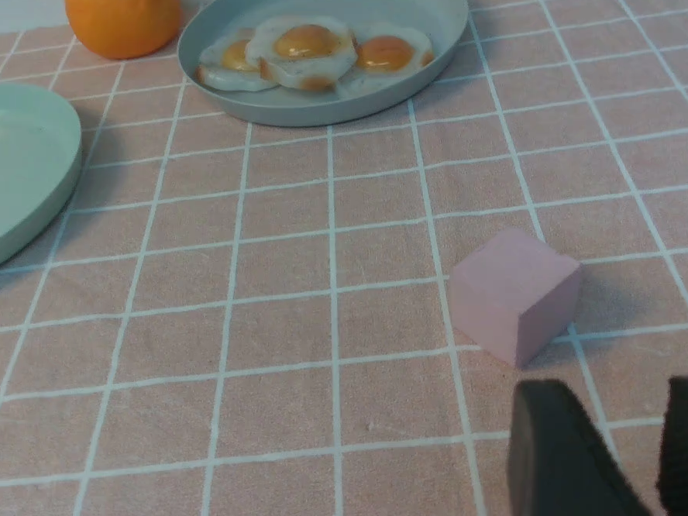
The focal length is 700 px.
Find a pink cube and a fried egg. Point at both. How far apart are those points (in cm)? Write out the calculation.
Pink cube: at (514, 287), depth: about 25.4 cm
Fried egg: at (300, 46), depth: about 42.8 cm
Difference in the image plane: about 16.4 cm
Depth difference = 42.8 - 25.4 = 17.4 cm
Distance = sqrt(difference in the image plane^2 + depth difference^2) = sqrt(16.4^2 + 17.4^2) = 23.9 cm
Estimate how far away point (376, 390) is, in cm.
27.4
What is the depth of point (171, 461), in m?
0.265
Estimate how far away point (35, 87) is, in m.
0.443
